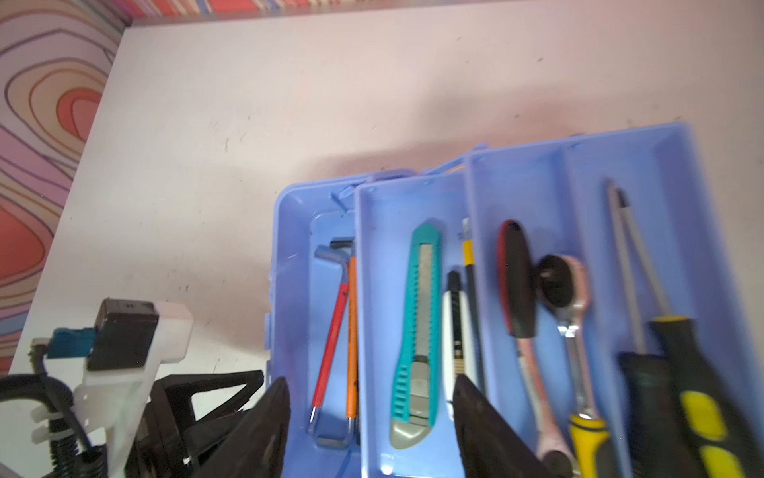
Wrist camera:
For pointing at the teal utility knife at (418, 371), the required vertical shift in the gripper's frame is down.
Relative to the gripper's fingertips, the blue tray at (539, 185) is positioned 128 millimetres to the right, 33 millimetres up and 125 millimetres forward.
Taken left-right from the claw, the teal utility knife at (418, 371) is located 40 millimetres to the right.
